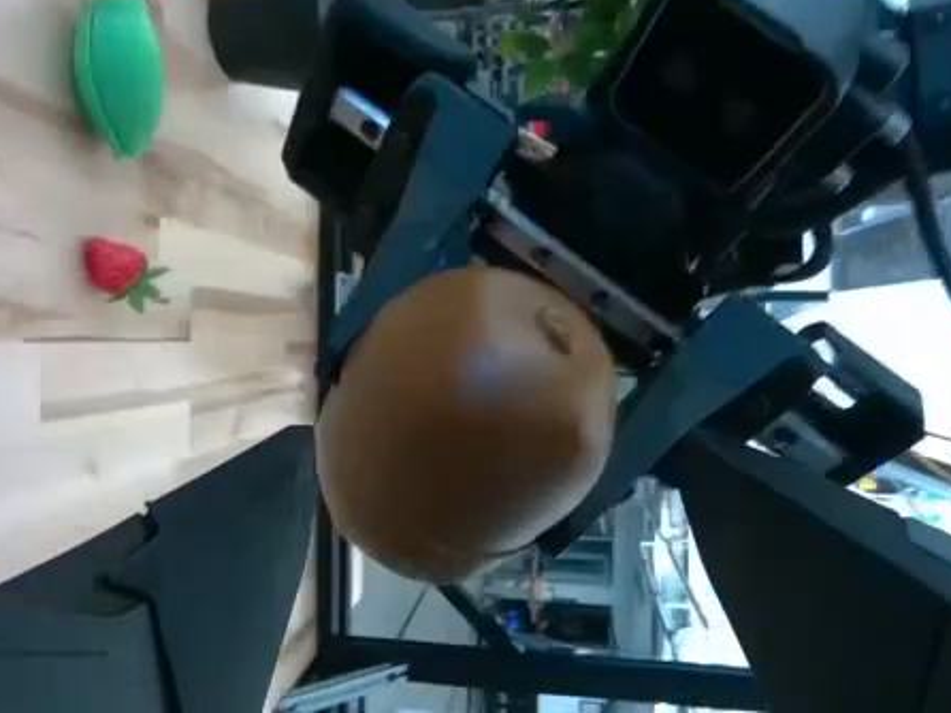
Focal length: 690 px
Ignore everything else; how wide is the brown kiwi-like ball?
It's about 4.7 centimeters across.
Tell me the distance from the viewpoint to the red strawberry.
Roughly 40.3 centimeters from the viewpoint.
